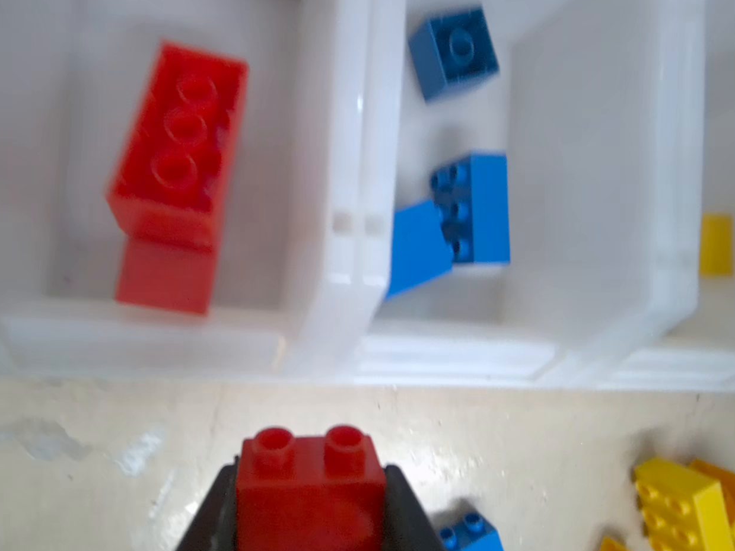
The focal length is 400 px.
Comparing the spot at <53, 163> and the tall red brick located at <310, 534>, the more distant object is the spot at <53, 163>.
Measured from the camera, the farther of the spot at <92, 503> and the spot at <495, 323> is the spot at <495, 323>.
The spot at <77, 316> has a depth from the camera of 0.123 m.
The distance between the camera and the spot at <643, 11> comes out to 0.166 m.
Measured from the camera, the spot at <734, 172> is 0.250 m away.
